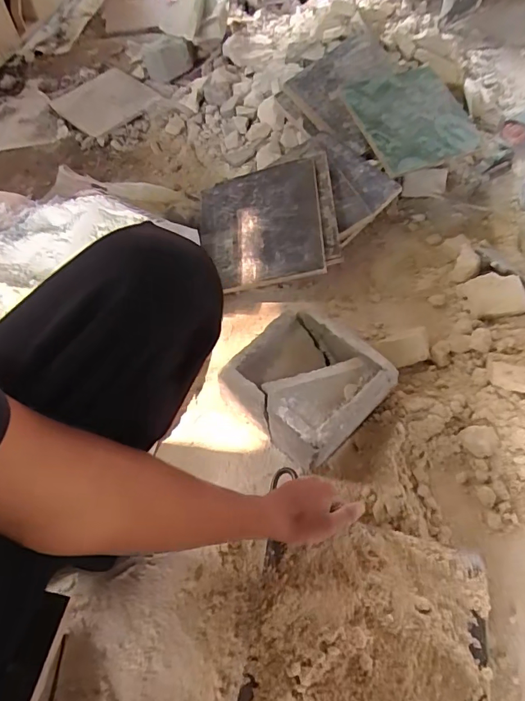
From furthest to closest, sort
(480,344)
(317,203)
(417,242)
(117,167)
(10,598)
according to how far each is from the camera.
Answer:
1. (117,167)
2. (417,242)
3. (317,203)
4. (480,344)
5. (10,598)

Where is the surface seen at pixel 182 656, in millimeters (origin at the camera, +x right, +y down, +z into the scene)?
(-104, 396, 566)

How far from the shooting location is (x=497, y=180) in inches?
40.80

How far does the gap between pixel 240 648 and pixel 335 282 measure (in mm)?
648

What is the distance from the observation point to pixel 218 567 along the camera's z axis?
0.612 meters

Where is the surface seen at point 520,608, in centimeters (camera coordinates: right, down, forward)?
(33.6, 33.6, 57.1)

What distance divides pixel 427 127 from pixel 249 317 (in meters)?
0.566

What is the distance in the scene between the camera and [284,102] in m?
1.040

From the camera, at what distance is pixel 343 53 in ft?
3.390

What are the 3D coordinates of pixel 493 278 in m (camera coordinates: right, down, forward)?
(0.427, -0.133, 0.807)

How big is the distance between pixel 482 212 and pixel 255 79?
716 mm

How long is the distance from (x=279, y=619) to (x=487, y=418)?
0.423m

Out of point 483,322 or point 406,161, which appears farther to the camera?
point 406,161

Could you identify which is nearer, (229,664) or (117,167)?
(229,664)

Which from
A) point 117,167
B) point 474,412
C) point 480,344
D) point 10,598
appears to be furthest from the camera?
point 117,167

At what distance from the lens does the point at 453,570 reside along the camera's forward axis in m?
0.488

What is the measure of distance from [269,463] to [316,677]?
296 mm

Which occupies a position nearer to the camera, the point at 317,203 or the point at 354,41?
the point at 317,203

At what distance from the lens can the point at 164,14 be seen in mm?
1420

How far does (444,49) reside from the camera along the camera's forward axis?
125.5cm

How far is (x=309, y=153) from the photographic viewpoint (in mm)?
912

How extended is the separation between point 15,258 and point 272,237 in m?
0.507

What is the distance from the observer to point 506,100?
1.220 meters
